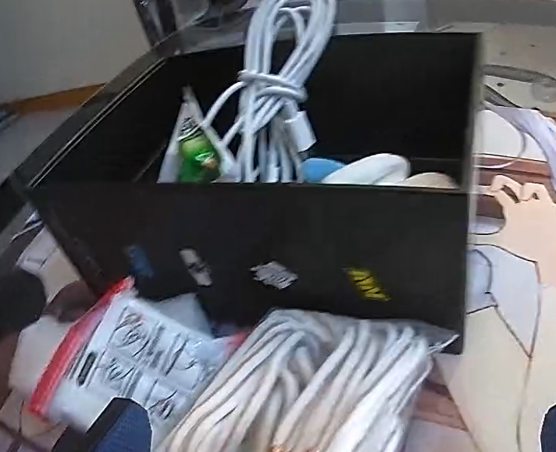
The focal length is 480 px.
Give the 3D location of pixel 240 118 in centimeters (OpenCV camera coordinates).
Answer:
(-1.8, -4.8, 21.1)

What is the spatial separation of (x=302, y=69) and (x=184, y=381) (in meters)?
0.144

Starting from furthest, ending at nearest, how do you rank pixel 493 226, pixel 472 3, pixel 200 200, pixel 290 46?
pixel 472 3
pixel 290 46
pixel 493 226
pixel 200 200

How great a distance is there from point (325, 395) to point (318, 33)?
16.1 centimetres

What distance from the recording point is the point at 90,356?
14.7 centimetres

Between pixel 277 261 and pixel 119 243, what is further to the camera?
pixel 119 243

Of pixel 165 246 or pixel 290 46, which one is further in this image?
pixel 290 46

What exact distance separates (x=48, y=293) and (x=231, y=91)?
0.498 ft

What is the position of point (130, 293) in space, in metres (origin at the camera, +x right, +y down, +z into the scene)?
(-0.052, 0.022, 0.160)

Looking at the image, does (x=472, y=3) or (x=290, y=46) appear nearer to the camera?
(x=290, y=46)

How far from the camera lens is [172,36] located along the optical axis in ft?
1.954

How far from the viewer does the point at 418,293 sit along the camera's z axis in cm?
14.3

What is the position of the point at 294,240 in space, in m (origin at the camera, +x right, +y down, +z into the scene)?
(0.005, 0.005, 0.147)

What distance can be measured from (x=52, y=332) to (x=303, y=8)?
0.617ft

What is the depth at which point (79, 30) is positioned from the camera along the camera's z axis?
5.183ft

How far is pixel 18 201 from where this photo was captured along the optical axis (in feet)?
1.232

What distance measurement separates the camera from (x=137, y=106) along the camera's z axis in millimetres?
245

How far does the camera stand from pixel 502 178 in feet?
0.728

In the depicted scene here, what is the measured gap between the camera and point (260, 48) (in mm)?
221

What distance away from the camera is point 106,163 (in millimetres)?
230

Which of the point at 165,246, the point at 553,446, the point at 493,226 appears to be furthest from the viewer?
the point at 493,226

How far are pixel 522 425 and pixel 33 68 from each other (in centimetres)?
217.2
